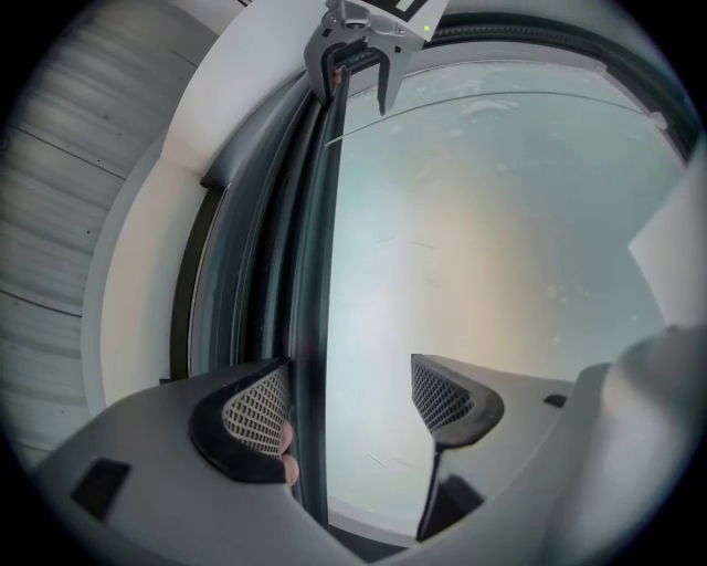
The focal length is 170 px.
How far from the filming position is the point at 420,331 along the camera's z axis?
0.13 metres

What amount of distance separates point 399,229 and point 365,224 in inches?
1.59

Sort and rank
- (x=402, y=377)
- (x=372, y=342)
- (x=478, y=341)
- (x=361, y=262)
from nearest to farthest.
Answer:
1. (x=478, y=341)
2. (x=402, y=377)
3. (x=372, y=342)
4. (x=361, y=262)

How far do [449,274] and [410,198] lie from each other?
0.09 meters

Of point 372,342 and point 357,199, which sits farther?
point 357,199

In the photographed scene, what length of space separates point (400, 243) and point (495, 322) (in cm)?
10.6

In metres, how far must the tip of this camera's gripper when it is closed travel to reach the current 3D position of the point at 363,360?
0.04

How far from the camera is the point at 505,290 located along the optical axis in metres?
0.10

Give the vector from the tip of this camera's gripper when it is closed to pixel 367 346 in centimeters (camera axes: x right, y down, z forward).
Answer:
(0.4, 0.8, 3.8)

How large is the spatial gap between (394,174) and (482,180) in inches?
3.82

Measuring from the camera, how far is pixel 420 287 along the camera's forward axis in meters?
0.14

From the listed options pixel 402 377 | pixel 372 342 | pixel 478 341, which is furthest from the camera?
pixel 372 342

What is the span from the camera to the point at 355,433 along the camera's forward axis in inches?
5.11

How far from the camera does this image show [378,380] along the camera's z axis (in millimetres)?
135

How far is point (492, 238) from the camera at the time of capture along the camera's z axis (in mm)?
115

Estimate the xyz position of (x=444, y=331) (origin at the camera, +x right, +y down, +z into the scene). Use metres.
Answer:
(0.072, 0.040, 0.120)

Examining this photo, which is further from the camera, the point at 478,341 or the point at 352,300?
the point at 352,300

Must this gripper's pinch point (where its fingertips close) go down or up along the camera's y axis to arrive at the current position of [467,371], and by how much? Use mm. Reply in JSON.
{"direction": "up", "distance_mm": 19}

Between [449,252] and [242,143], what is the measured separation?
0.72 metres

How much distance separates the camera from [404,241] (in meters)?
0.15

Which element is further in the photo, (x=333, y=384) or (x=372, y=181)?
(x=372, y=181)

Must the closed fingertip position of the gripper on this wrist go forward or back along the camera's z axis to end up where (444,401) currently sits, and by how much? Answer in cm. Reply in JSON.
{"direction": "back", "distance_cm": 6.0}

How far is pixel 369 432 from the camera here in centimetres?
12.4

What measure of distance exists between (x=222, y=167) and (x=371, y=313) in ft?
2.70

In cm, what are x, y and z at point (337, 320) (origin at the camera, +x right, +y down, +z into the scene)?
(-1.7, 4.1, 16.9)

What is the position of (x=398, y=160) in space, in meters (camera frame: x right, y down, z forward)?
(0.055, -0.150, 0.179)

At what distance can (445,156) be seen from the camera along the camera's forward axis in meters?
0.15
